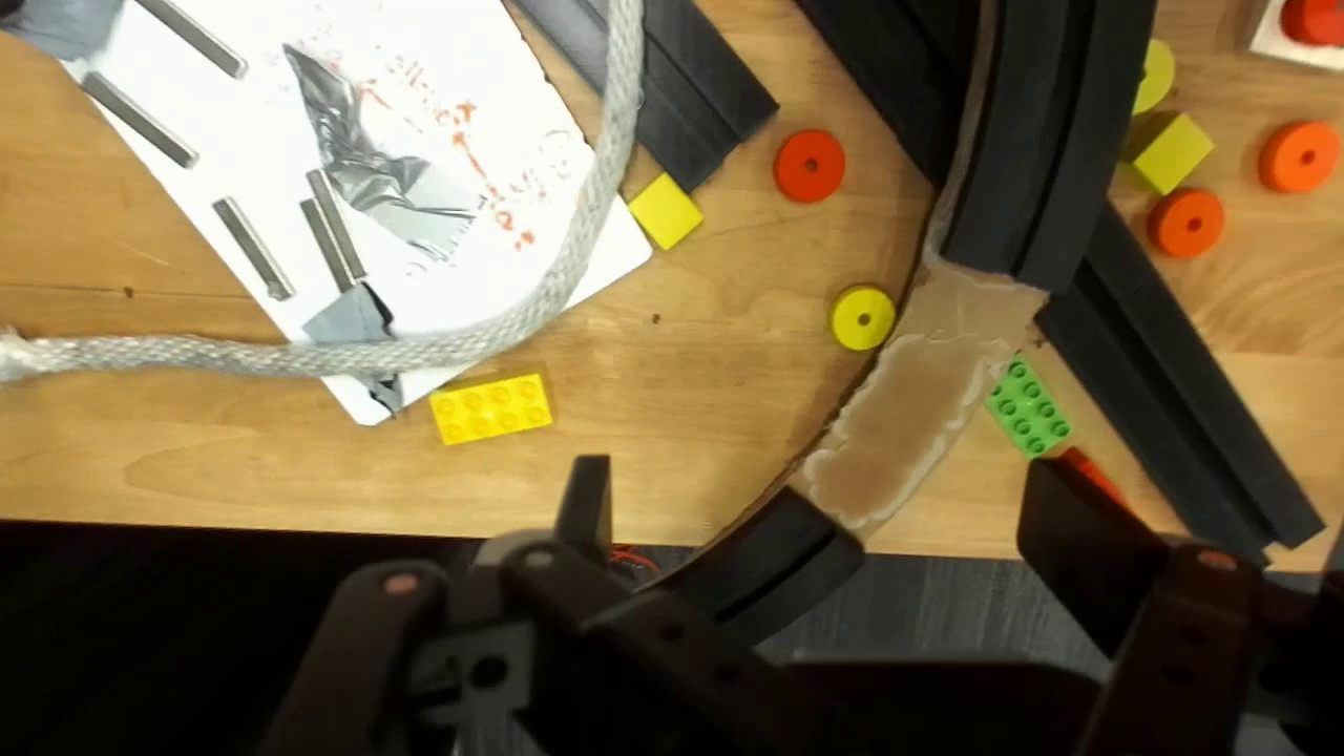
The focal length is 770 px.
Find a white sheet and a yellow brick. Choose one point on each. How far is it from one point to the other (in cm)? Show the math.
White sheet: pixel (242, 138), depth ≈ 39.5 cm
Yellow brick: pixel (489, 406), depth ≈ 44.8 cm
Difference across the image ≈ 18.0 cm
Depth difference = 44.8 − 39.5 = 5.3 cm
Total distance = √(difference across the image² + depth difference²) = √(18.0² + 5.3²) = 18.8 cm
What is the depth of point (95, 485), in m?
0.472
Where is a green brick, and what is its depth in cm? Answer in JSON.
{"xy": [1030, 406], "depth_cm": 45.9}
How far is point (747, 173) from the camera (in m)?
0.421
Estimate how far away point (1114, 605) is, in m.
0.130
